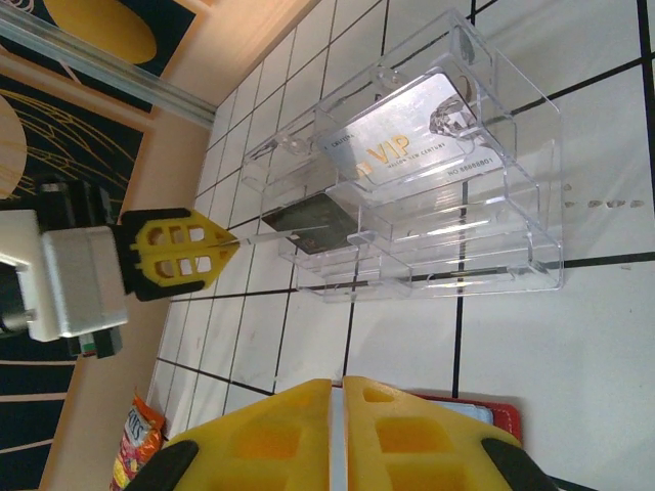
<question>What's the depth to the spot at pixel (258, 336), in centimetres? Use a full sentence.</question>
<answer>Seen from the camera, the spot at pixel (258, 336) lies at a depth of 43.1 centimetres.</answer>
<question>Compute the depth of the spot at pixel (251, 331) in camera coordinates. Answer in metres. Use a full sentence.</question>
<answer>Seen from the camera, the spot at pixel (251, 331) lies at a depth of 0.447 metres.</answer>
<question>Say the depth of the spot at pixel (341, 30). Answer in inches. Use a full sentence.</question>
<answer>The distance between the lens and the spot at pixel (341, 30) is 18.3 inches.</answer>
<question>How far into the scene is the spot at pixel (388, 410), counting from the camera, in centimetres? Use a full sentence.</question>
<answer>The distance from the camera to the spot at pixel (388, 410) is 7.2 centimetres.</answer>
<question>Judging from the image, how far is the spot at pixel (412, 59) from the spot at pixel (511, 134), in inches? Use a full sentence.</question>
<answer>The Euclidean distance from the spot at pixel (412, 59) to the spot at pixel (511, 134) measures 5.5 inches.</answer>
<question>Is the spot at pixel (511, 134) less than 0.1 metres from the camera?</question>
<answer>no</answer>
